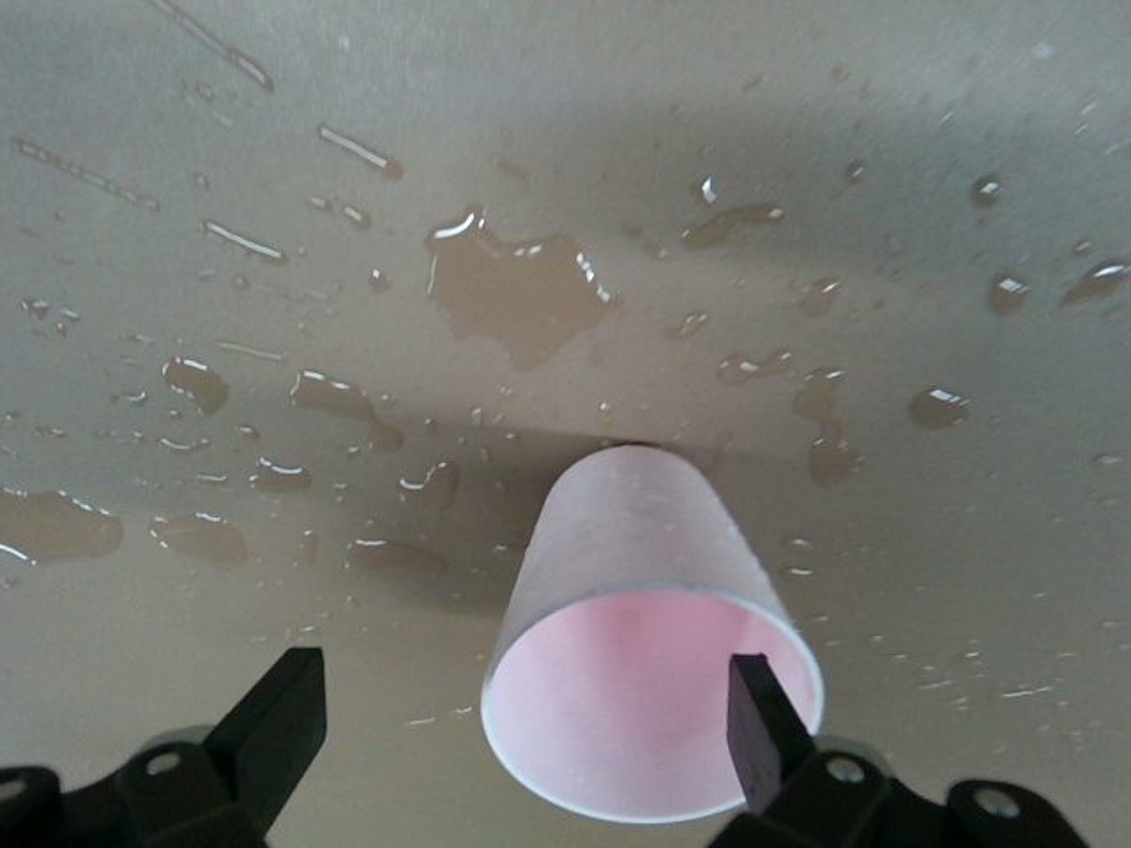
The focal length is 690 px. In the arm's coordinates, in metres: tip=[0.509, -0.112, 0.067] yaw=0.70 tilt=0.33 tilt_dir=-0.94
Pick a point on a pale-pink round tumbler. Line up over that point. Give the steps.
Pale-pink round tumbler: pixel (642, 587)
Where the gripper would land: (531, 661)
Offset right in the image ≈ 0.026 m
Offset up in the image ≈ 0.038 m
Image right, in the arm's axes = (cos(yaw), sin(yaw)) = (cos(0.70), sin(0.70)) = (0.765, 0.644)
Image up, in the arm's axes = (-sin(yaw), cos(yaw)) = (-0.644, 0.765)
Move = offset right × image right + offset up × image up = 0.026 × (0.765, 0.644) + 0.038 × (-0.644, 0.765) = (-0.005, 0.046) m
Target = tip + move = (0.509, -0.112) + (-0.005, 0.046) = (0.504, -0.066) m
Length of the move = √((-0.005)² + 0.046²) = 0.046 m
Already lined up (within 0.02 m)? 0.046 ≥ 0.02, so no
